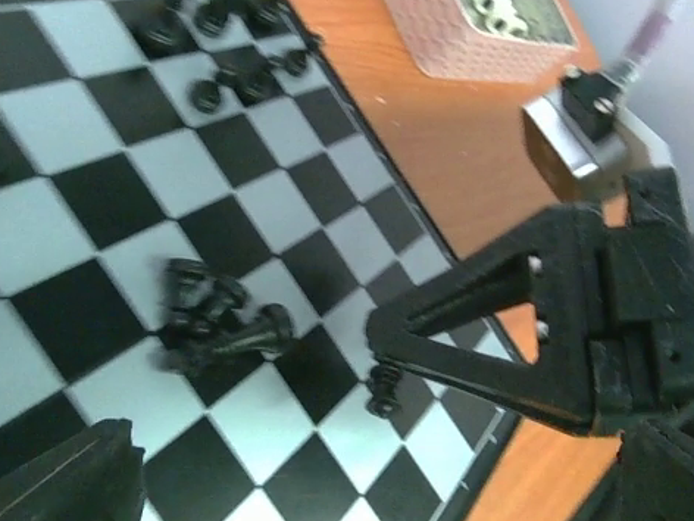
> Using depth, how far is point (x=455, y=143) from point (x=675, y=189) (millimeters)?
249 millimeters
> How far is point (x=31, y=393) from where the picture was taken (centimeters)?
17.0 centimeters
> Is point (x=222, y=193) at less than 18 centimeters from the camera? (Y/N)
N
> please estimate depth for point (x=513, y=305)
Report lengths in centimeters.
21.9 centimeters
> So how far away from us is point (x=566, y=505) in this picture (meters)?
0.322 meters
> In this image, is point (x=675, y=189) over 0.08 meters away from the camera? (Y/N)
Y
